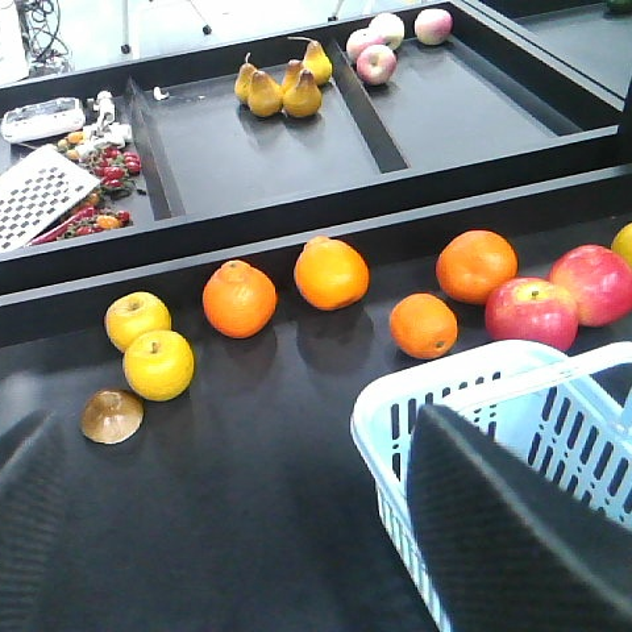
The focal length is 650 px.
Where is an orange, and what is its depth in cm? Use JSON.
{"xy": [478, 262], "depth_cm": 77.0}
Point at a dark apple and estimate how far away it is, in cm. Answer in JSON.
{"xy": [531, 308], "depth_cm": 69.1}
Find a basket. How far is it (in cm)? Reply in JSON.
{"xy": [589, 444], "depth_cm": 53.4}
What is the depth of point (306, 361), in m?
0.779
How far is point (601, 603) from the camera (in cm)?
6.2
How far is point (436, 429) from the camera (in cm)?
10.5
